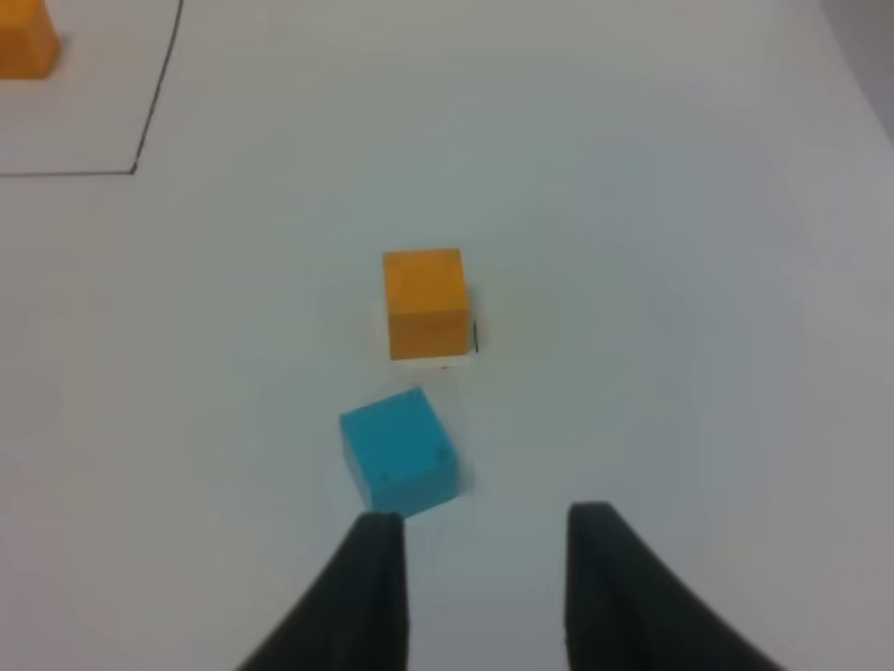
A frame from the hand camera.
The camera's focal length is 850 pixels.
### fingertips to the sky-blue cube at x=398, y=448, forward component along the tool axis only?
0.222 meters

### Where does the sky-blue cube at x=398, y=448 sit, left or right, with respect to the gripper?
left

